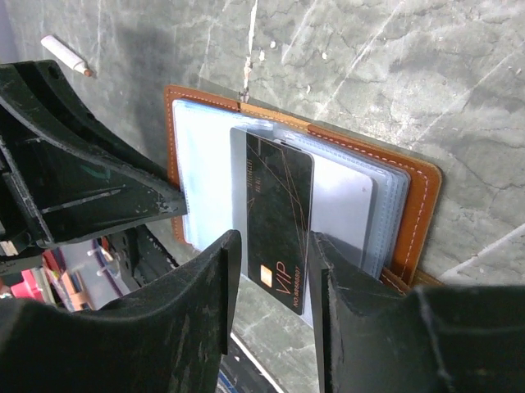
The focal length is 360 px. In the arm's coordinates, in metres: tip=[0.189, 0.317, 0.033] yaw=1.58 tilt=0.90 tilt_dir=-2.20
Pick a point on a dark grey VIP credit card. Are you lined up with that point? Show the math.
Dark grey VIP credit card: pixel (278, 165)
Where the gripper would land, going straight down: (298, 228)
Offset right in the image ≈ -0.011 m
Offset up in the image ≈ 0.027 m
Image right, in the arm's axes = (cos(yaw), sin(yaw)) = (cos(1.58), sin(1.58)) = (-0.009, 1.000)
Image up, in the arm's axes = (-sin(yaw), cos(yaw)) = (-1.000, -0.009)
Move = offset right × image right + offset up × image up = -0.011 × (-0.009, 1.000) + 0.027 × (-1.000, -0.009) = (-0.027, -0.011) m
Target = tip + move = (0.189, 0.317) + (-0.027, -0.011) = (0.162, 0.306) m
Distance to move = √((-0.027)² + (-0.011)²) = 0.029 m
Lined up (within 0.02 m)? 0.029 ≥ 0.02, so no
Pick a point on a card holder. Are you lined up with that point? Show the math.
Card holder: pixel (426, 173)
Where the gripper would land, going straight down: (298, 228)
Offset right in the image ≈ 0.049 m
Offset up in the image ≈ 0.036 m
Image right, in the arm's axes = (cos(yaw), sin(yaw)) = (cos(1.58), sin(1.58)) = (-0.009, 1.000)
Image up, in the arm's axes = (-sin(yaw), cos(yaw)) = (-1.000, -0.009)
Move = offset right × image right + offset up × image up = 0.049 × (-0.009, 1.000) + 0.036 × (-1.000, -0.009) = (-0.036, 0.049) m
Target = tip + move = (0.189, 0.317) + (-0.036, 0.049) = (0.153, 0.366) m
Distance to move = √((-0.036)² + 0.049²) = 0.061 m
Lined up (within 0.02 m)? 0.061 ≥ 0.02, so no
